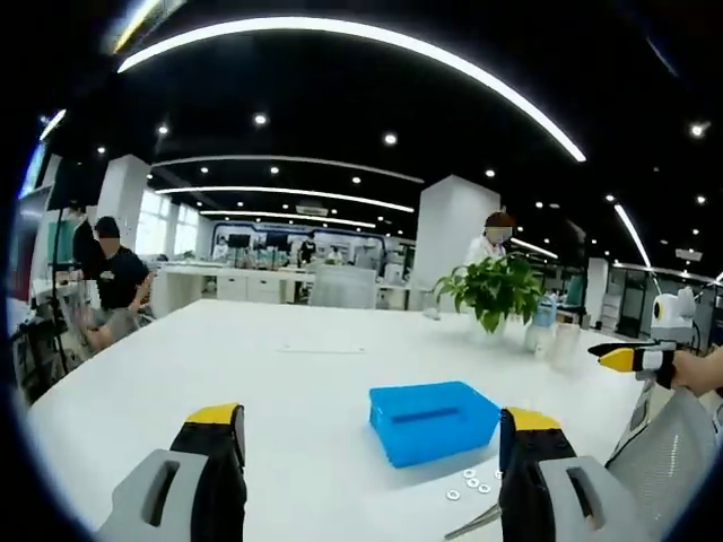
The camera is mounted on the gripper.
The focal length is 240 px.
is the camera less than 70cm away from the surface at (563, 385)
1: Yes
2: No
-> 1
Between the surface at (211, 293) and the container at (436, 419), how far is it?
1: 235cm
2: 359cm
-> 2
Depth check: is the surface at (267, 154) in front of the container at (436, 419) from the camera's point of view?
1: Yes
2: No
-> 2
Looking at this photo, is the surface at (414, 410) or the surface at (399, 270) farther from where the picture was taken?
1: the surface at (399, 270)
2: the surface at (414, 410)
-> 1
